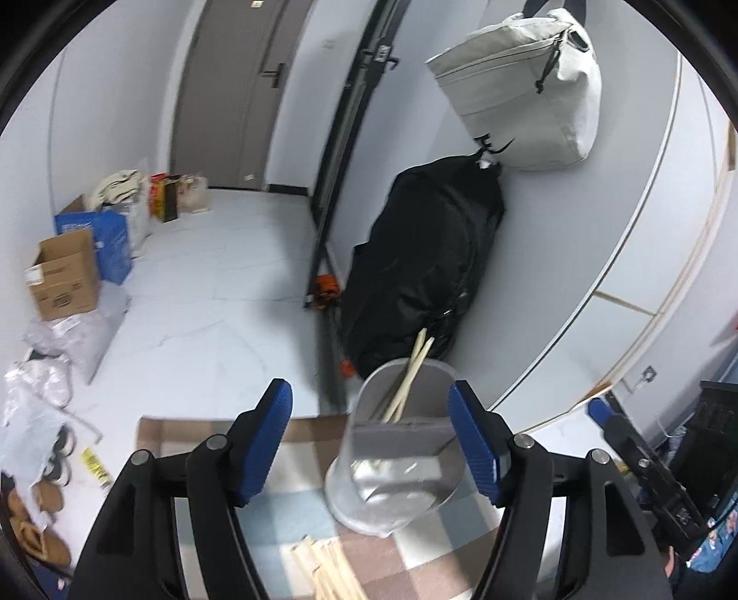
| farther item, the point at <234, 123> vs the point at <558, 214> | The point at <234, 123> |
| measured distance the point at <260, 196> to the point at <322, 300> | 138.1cm |
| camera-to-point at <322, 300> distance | 112.2cm |
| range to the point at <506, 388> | 41.8cm |
